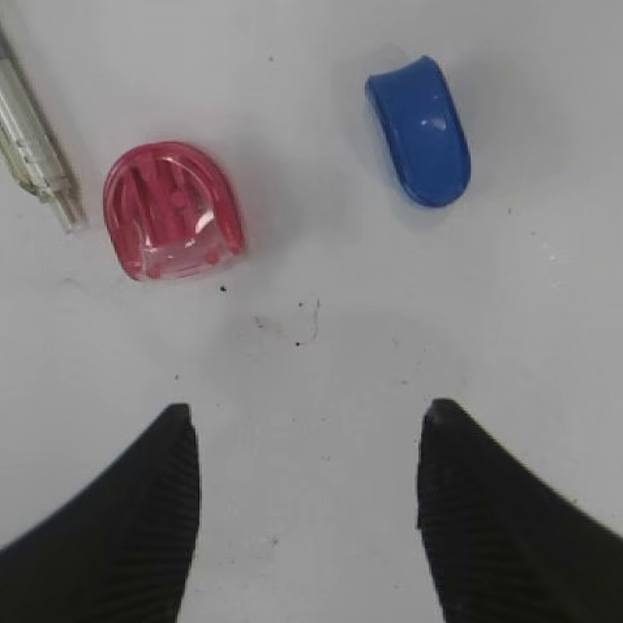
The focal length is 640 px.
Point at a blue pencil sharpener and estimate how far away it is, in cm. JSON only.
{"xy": [419, 127], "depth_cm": 16.2}
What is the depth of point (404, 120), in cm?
16.3
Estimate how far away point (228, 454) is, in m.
0.225
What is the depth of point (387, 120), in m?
0.165
